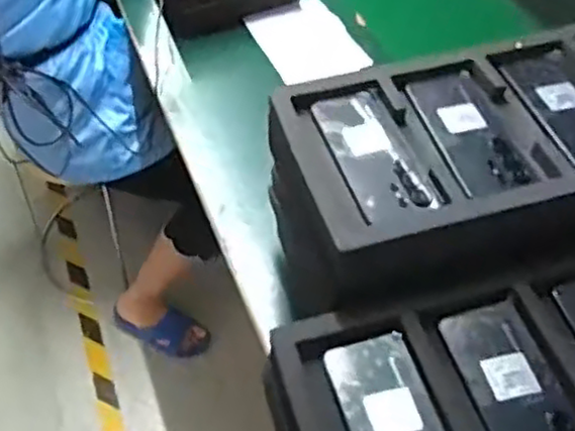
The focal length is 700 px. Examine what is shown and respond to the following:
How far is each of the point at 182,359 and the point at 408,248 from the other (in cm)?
106.7

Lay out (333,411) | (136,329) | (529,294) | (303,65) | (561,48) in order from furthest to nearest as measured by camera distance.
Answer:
1. (136,329)
2. (303,65)
3. (561,48)
4. (529,294)
5. (333,411)

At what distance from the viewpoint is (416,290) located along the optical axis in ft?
2.251

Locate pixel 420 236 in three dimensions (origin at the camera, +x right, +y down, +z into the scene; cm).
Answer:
(12.5, 1.7, 67.9)

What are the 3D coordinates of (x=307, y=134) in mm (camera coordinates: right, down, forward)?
(21, -86, 728)

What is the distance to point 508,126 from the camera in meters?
0.753

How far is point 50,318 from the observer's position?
1.723m

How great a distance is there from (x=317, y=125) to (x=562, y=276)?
28.1 cm

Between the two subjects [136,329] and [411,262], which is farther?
[136,329]

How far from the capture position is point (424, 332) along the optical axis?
681 mm

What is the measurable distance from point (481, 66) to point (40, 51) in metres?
0.742

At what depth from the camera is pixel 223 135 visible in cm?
117.6

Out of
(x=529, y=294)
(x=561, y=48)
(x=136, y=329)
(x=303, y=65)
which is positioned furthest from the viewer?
(x=136, y=329)

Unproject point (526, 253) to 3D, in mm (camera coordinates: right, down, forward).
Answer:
(228, 33, 697)

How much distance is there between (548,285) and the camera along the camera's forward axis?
0.717m

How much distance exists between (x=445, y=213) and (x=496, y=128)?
0.135 metres

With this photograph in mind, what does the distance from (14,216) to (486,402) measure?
1532 mm

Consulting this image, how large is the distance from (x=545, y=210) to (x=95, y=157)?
0.863 meters

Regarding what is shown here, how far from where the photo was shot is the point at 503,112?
766 millimetres

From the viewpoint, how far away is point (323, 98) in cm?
75.6

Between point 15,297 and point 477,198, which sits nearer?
point 477,198

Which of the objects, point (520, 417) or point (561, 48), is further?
point (561, 48)

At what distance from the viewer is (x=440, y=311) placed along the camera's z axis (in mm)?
688
